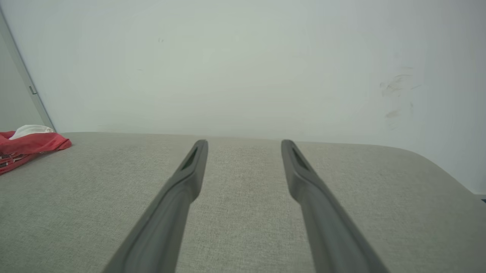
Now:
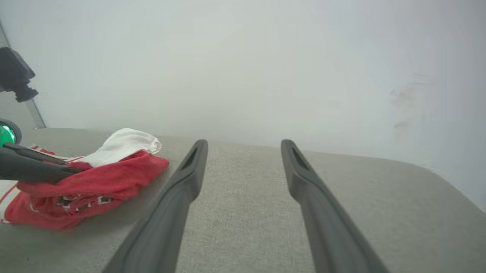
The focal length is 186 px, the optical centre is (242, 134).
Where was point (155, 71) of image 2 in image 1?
[159, 72]
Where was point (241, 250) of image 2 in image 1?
[246, 217]
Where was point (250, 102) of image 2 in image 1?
[249, 98]
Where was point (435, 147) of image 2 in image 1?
[424, 135]
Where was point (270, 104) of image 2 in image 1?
[268, 100]
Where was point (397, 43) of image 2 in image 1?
[383, 39]
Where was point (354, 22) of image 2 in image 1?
[343, 22]
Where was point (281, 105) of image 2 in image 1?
[278, 101]
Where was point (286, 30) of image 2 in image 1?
[280, 30]
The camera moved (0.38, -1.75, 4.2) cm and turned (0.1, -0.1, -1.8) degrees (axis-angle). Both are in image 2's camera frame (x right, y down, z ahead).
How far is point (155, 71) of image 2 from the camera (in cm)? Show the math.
Same point in image 1: (159, 72)
Lens distortion: small
With the camera's turn undone = (159, 72) rotated by (-0.1, 0.1, 1.8) degrees = (161, 70)
Disparity in x = 161 - 155 = 6 px, too small to triangulate
Depth ≈ 59.3 cm
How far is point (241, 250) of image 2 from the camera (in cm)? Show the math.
Same point in image 1: (246, 217)
Lens distortion: small
With the camera's turn undone = (246, 217) rotated by (-0.1, 0.1, 1.8) degrees = (244, 217)
Disparity in y = 217 - 250 = -33 px
Pixels from centre = 217 - 134 = 83 px
Depth = (focal length · move down - pixels from centre · move ahead) / disparity = (186 · (-1.75) - 83 · 4.2) / (-33) = (-325.5 - 348.6) / (-33) = -674.1 / (-33) = 20.4 cm
